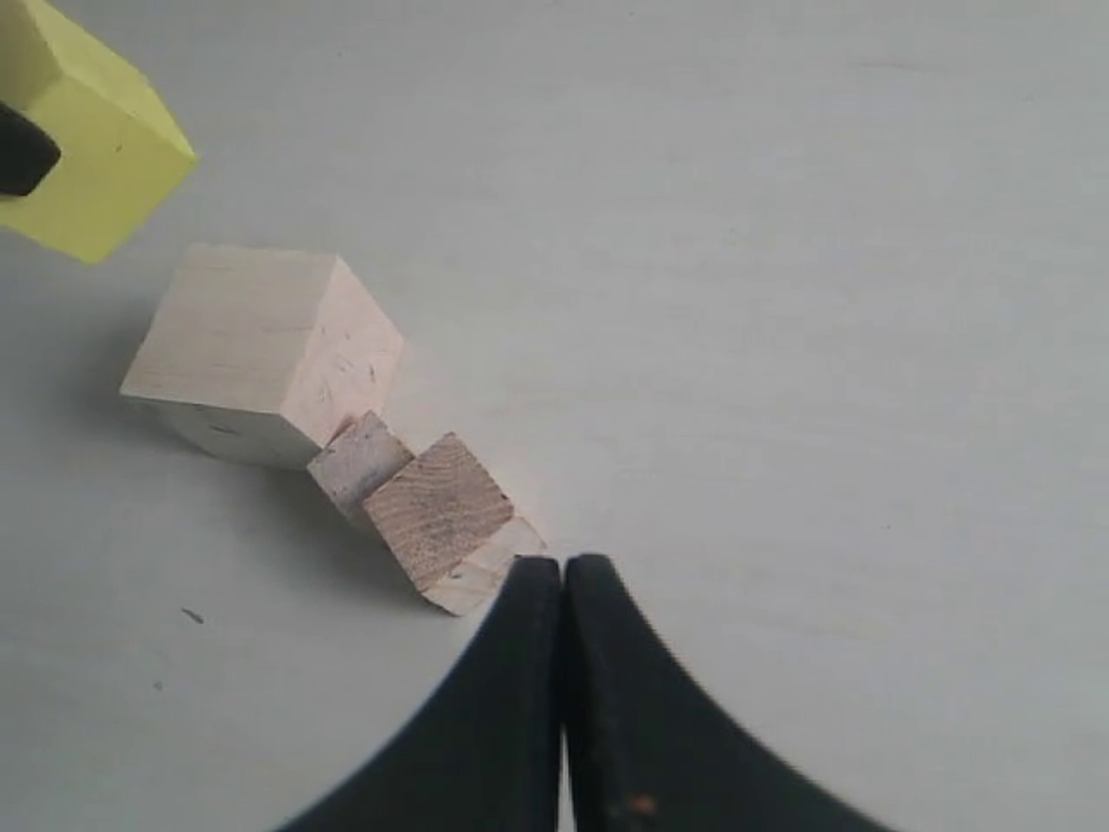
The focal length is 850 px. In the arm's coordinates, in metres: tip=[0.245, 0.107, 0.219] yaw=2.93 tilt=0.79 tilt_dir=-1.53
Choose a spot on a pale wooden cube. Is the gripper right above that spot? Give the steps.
Pale wooden cube: at (267, 351)
Spot straight below the gripper: (690, 702)
Offset right in the picture ≈ -0.163 m
Offset up in the picture ≈ 0.136 m
Picture right, in the arm's axes = (cos(yaw), sin(yaw)) = (cos(2.93), sin(2.93)) = (-0.978, 0.210)
Picture up, in the arm's axes = (-sin(yaw), cos(yaw)) = (-0.210, -0.978)
Move = offset right × picture right + offset up × picture up = -0.163 × (-0.978, 0.210) + 0.136 × (-0.210, -0.978) = (0.131, -0.167) m
New position = tip + move = (0.245, 0.107) + (0.131, -0.167) = (0.376, -0.060) m
Distance to move = √(0.131² + (-0.167)²) = 0.212 m
Lined up (within 0.02 m)? 0.212 ≥ 0.02, so no
